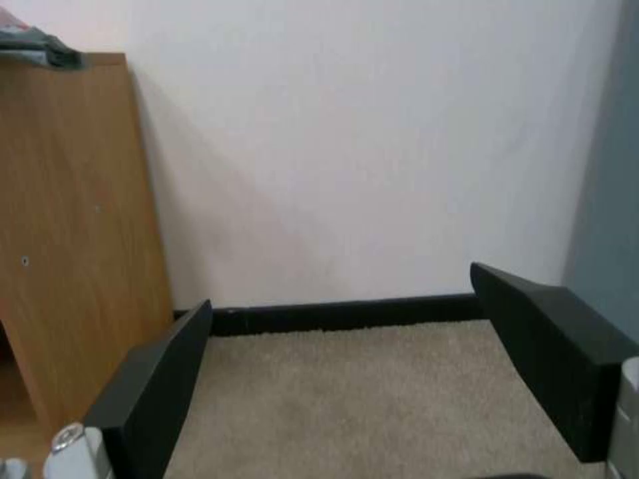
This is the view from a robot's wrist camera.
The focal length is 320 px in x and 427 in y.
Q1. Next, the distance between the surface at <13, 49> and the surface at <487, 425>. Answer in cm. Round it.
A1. 69 centimeters

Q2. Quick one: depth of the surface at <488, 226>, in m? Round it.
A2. 0.63 meters

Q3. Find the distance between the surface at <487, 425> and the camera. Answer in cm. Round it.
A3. 52 centimeters

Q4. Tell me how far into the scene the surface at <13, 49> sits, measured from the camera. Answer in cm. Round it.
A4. 28 centimeters

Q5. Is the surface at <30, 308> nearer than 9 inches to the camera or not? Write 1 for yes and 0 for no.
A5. 0

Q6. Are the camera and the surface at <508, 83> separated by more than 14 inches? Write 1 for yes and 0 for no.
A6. 1

